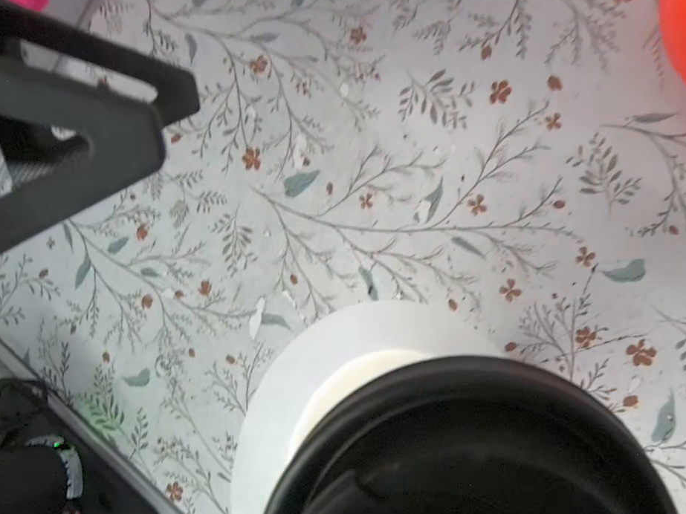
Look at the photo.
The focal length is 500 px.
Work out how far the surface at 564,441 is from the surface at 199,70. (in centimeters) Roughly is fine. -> 47
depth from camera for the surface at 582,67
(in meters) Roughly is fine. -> 0.33
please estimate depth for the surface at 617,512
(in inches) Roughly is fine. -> 3
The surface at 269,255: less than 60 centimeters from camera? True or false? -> true
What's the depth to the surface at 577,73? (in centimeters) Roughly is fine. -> 33
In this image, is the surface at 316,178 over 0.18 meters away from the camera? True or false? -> true
